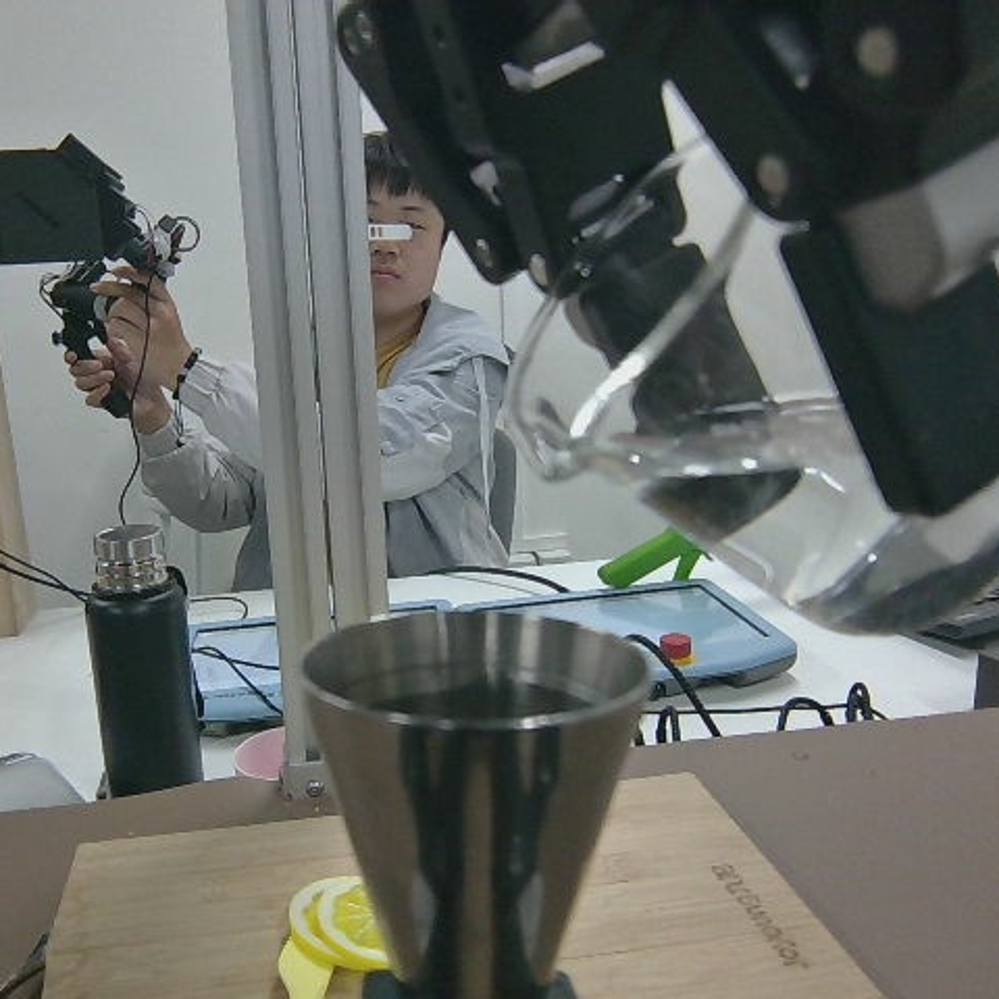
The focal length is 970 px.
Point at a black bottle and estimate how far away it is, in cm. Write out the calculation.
Pixel: (138, 604)
Edges: (93, 664), (188, 653)
Apparent span = √((188 - 93)² + (664 - 653)²) = 96 px
Actual span ≈ 6.6 cm
Depth = focal length × actual span / apparent span = 970 × 6.6 / 96 = 66.7 cm
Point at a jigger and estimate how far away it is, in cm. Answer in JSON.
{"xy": [471, 729], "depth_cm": 13.3}
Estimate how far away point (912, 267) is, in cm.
12.6
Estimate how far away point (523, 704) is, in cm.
20.2
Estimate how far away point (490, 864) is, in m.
0.138
